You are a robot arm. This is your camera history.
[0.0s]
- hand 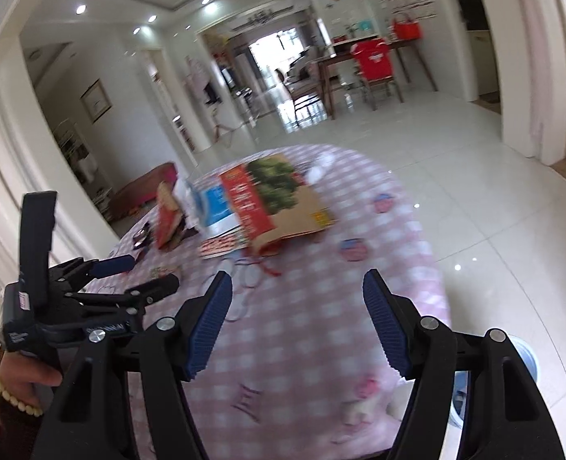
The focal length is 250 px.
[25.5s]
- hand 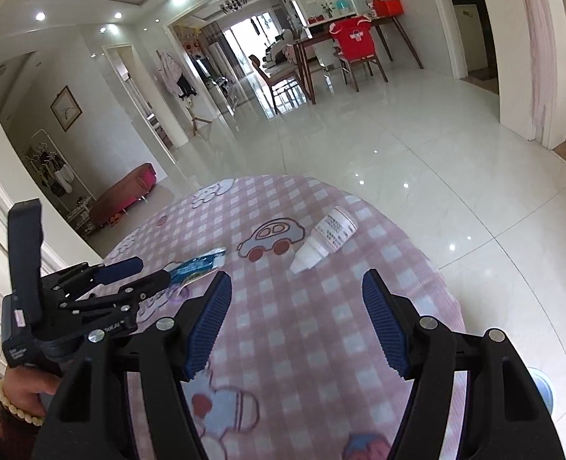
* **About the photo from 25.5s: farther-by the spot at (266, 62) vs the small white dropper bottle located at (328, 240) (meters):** 4.31
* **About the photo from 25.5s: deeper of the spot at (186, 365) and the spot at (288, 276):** spot at (288, 276)
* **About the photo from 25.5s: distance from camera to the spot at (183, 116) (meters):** 3.67
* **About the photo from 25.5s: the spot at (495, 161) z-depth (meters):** 0.93
